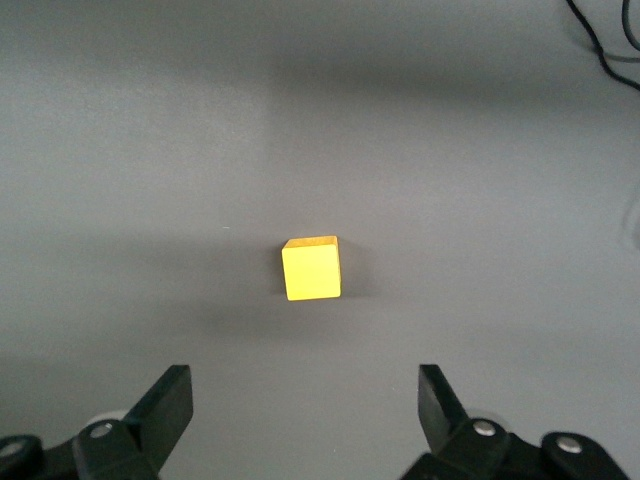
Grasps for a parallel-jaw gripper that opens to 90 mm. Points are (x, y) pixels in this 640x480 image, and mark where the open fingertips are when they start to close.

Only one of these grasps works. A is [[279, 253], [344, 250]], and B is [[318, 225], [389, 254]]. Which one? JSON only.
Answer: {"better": "A", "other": "slips"}

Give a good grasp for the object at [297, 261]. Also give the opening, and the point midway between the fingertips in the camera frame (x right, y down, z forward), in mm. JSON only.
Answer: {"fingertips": [[277, 267], [350, 263]], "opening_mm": 72, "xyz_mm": [-9, 24, 382]}

